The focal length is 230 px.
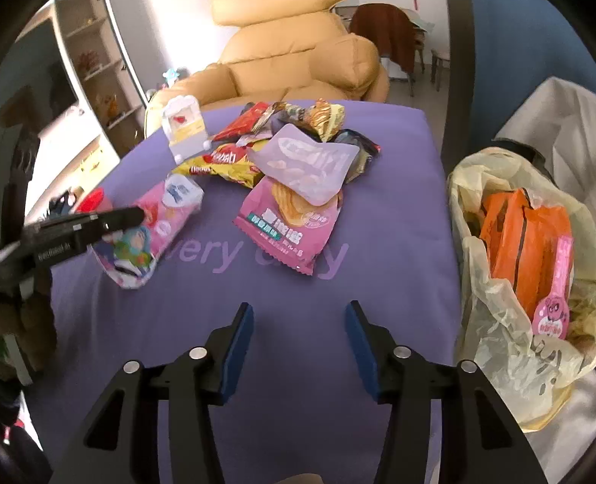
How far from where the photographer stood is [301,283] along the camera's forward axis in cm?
14.0

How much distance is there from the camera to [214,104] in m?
0.646

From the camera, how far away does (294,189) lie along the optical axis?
0.161 m

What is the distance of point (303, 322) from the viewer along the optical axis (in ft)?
0.409

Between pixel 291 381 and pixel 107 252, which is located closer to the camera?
pixel 291 381

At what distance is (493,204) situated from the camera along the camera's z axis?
0.498 ft

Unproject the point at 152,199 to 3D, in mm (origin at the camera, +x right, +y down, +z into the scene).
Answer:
(-130, -39, 178)

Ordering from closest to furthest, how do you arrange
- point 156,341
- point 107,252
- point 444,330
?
point 444,330
point 156,341
point 107,252

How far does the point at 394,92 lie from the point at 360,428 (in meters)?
2.501

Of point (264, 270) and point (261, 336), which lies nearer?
point (261, 336)

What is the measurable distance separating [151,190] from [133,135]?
1.941m

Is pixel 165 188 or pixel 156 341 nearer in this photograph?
pixel 156 341

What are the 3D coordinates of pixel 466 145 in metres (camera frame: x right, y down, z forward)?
(0.363, -0.212, 0.378)

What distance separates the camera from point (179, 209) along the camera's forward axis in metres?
0.177

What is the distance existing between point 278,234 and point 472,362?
12.6 cm

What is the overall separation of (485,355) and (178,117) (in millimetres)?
426

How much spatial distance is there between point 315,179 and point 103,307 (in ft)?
0.702

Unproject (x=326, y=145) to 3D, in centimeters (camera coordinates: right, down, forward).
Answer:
(2.3, -8.1, 18.3)

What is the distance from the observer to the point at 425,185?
17.5 cm

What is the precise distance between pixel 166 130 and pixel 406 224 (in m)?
0.293

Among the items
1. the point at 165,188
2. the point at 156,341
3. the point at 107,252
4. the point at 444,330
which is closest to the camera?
the point at 444,330

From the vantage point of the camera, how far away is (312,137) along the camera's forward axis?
0.199 m

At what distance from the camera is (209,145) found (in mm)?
276
